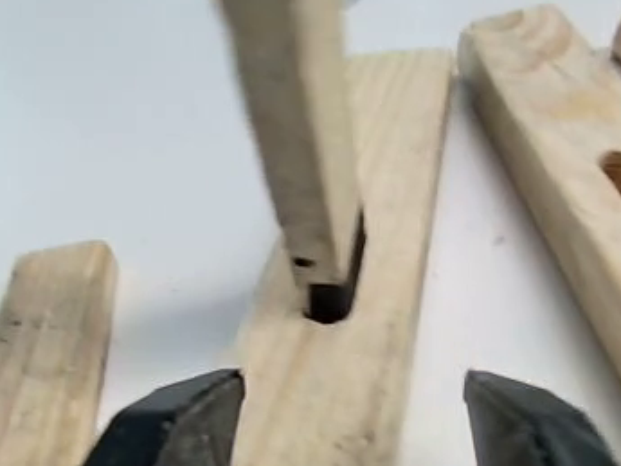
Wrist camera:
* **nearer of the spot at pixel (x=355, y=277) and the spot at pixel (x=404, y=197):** spot at pixel (x=355, y=277)
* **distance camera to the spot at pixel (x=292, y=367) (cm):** 11
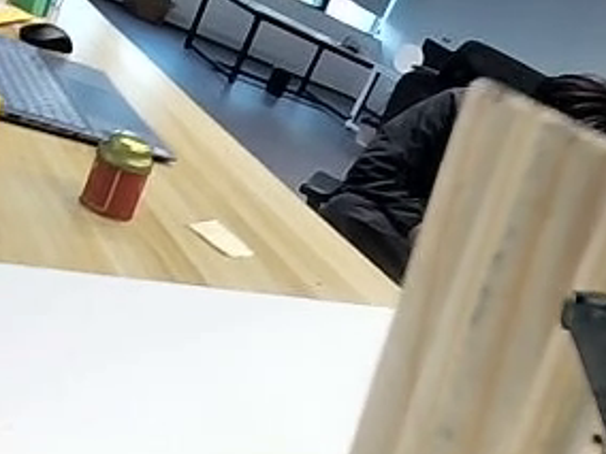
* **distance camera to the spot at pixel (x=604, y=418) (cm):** 9
